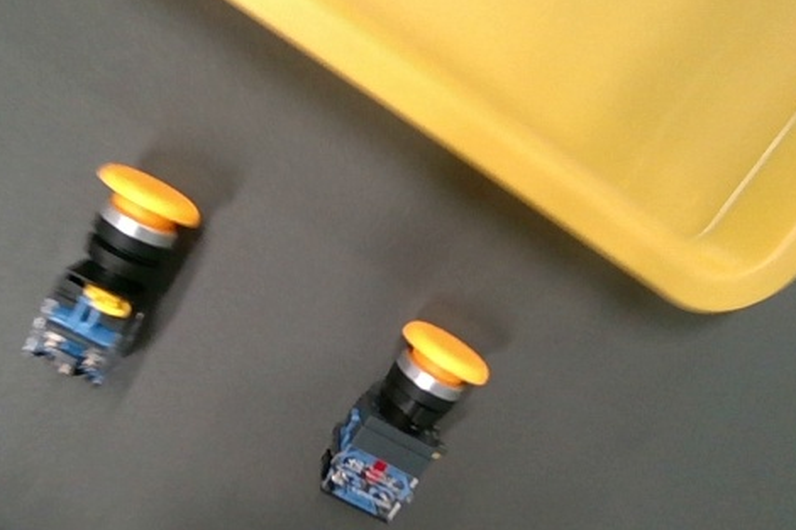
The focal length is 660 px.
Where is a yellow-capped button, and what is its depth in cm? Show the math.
Location: (446, 358)
Edges: (403, 327), (482, 383)
Size in the image = √((482 − 403)² + (383 − 327)²) = 97 px
Real size ≈ 3.8 cm
Depth = focal length × real size / size in the image = 660 × 3.8 / 97 = 25.9 cm
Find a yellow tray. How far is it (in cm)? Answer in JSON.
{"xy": [649, 83], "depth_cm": 25.2}
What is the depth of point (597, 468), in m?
0.299
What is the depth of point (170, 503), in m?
0.299
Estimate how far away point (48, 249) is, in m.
0.266
